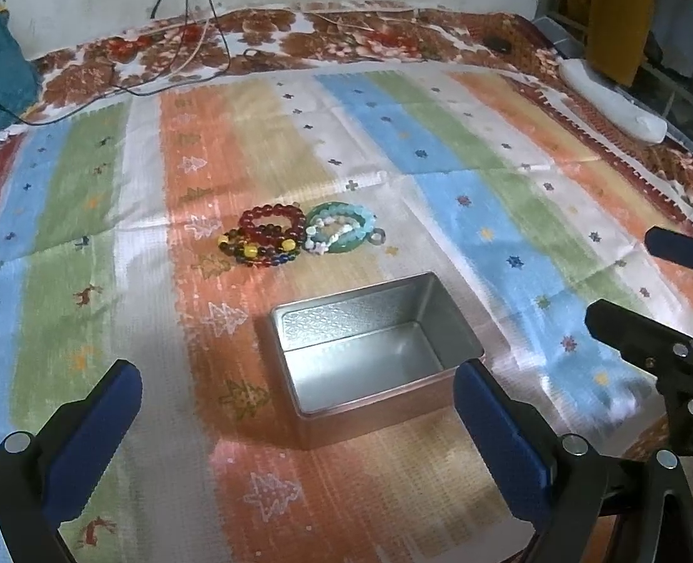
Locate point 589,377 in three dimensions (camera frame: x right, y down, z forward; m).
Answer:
(0.249, 0.100, 0.326)

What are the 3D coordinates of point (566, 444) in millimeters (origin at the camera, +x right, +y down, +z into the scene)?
(51, 38, 72)

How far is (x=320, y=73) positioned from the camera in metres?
0.73

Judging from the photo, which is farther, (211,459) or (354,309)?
(354,309)

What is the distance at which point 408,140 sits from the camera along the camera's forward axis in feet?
1.89

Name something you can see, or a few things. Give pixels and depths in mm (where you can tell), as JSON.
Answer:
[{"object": "empty silver metal tin", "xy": [376, 345], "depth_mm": 336}, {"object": "small ring", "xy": [376, 238]}, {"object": "white bolster", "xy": [616, 102]}, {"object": "striped cloth", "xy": [72, 251], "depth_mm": 355}]

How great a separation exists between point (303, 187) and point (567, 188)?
44.3cm

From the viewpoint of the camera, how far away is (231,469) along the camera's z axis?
9.62 inches

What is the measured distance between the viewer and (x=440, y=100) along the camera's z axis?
27.64 inches

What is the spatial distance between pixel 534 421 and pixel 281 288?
12.33 inches

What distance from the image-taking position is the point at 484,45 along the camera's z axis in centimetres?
95.0

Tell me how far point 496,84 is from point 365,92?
1.299 ft

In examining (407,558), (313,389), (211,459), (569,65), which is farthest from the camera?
(569,65)

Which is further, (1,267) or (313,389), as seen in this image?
(1,267)

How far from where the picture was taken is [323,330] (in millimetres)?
318

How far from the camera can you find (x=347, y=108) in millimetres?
625

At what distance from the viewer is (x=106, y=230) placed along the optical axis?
0.38 meters

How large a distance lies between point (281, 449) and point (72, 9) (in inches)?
45.12
